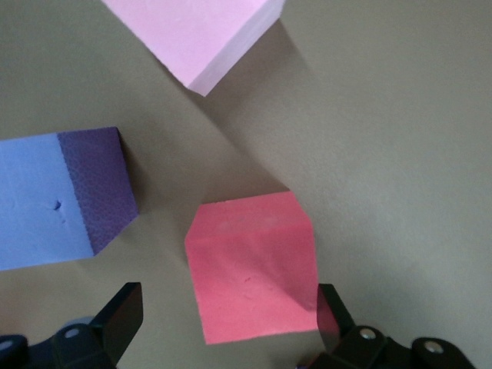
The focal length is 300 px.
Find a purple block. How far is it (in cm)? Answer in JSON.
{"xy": [67, 201], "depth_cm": 13.3}
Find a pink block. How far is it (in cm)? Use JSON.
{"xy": [250, 246], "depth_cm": 13.5}
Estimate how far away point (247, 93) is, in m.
0.180
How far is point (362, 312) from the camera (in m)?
0.217
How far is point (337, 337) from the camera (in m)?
0.116
